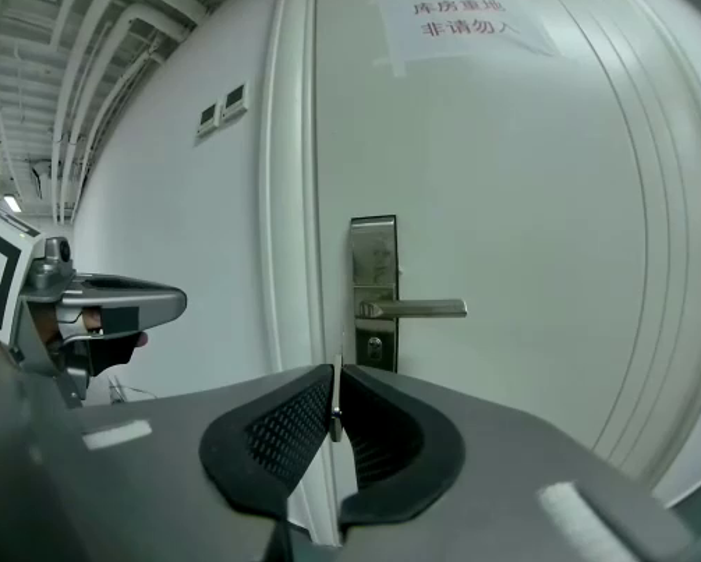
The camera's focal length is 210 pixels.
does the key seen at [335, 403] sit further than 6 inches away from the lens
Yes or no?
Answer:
No
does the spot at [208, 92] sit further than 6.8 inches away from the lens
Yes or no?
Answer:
Yes
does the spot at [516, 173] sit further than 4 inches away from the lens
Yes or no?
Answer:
Yes
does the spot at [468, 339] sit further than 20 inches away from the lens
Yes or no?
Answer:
No
